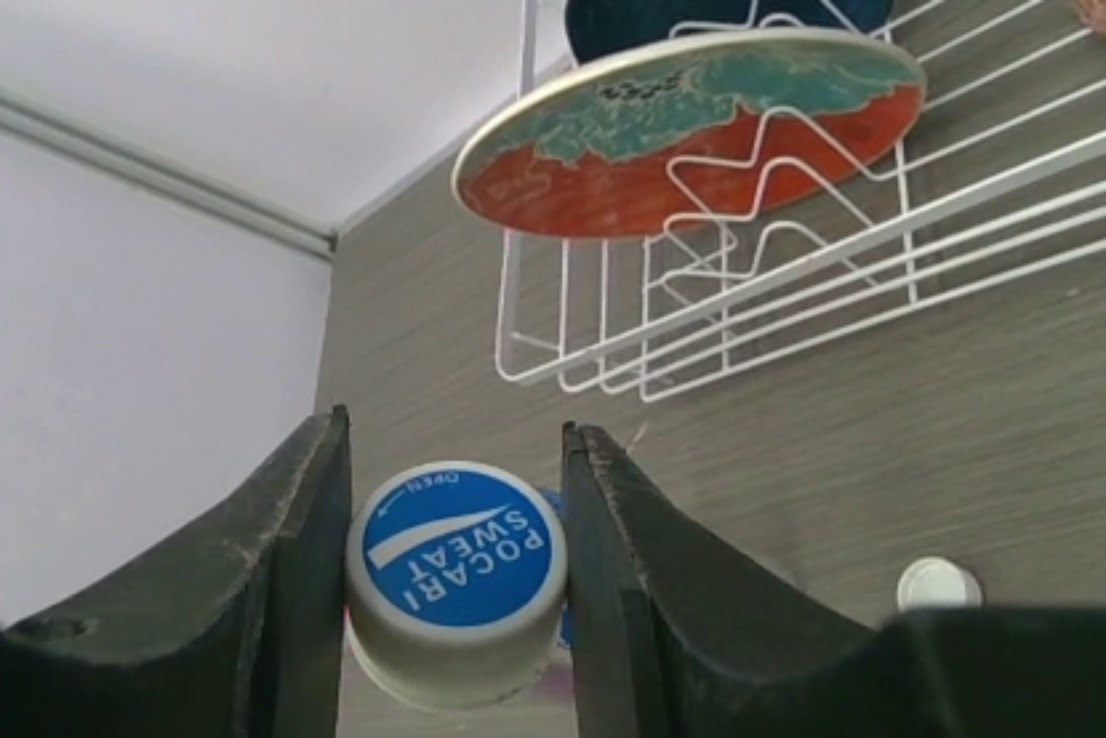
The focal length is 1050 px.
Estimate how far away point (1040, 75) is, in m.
0.47
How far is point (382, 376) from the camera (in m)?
0.90
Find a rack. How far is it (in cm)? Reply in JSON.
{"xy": [1000, 179], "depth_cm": 36.2}
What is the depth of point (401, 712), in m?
0.72
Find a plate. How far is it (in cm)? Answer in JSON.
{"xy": [579, 161], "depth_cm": 51.6}
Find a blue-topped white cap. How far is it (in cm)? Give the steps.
Pixel: (457, 547)
Endpoints: (457, 462), (457, 707)
Size in the image = 707 - 462 = 245 px
Real size ≈ 3.2 cm
Depth = focal length · real size / size in the image = 1050 · 3.2 / 245 = 13.7 cm
